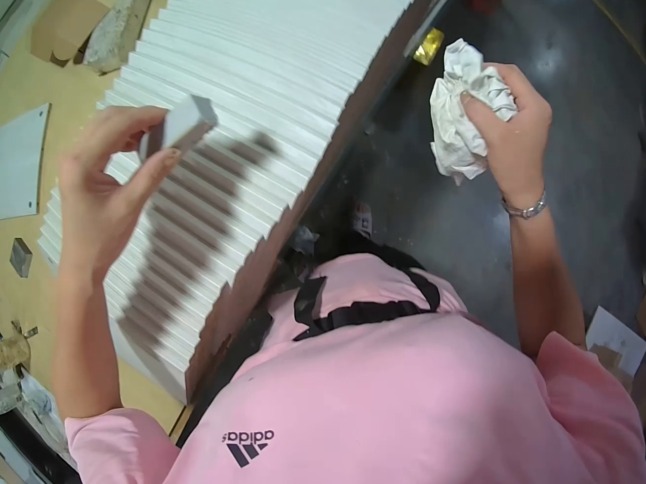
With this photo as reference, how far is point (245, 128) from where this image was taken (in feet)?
0.909

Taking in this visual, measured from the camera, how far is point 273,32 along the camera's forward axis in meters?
0.267

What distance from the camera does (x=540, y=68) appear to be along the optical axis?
4.474ft

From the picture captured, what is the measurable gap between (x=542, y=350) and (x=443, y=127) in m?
0.241

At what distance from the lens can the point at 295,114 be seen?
0.899ft

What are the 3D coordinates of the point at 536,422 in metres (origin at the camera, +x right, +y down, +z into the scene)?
(0.134, 0.115, 0.130)

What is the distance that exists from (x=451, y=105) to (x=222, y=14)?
0.274 m

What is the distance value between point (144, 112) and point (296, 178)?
15.0 centimetres

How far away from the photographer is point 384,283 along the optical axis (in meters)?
0.386

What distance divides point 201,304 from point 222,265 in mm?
49

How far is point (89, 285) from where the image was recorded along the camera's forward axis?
0.565 feet

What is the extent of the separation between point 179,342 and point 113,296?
9.8 cm

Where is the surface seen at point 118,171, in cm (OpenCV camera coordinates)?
(-14.3, -4.9, 17.4)

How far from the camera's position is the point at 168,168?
19.4 centimetres

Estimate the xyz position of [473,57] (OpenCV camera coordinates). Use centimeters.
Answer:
(12.0, -14.6, 18.7)

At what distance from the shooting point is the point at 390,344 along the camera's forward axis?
23.9 centimetres

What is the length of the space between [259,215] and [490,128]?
219mm

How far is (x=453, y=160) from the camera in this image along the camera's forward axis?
0.268 meters
